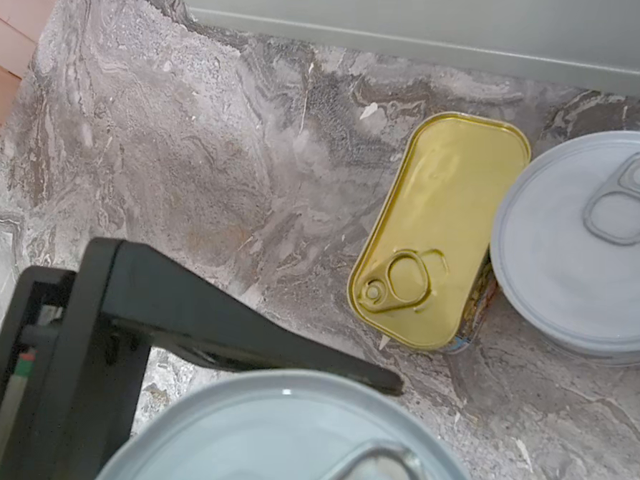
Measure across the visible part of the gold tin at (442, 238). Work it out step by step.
Real size ~ 10.1 cm
Edges: (398, 340), (494, 121)
Size in pixels = sqrt((494 - 398)**2 + (340 - 121)**2) = 239 px
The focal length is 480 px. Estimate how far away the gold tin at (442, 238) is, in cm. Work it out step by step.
Distance from the camera = focal length * real size / size in pixels = 480 * 10.1 / 239 = 20.3 cm
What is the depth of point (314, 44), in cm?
34.5
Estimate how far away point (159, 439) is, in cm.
8.2
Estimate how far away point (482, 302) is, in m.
0.23
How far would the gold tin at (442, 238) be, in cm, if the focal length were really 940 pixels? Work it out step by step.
Distance from the camera = focal length * real size / size in pixels = 940 * 10.1 / 239 = 39.7 cm
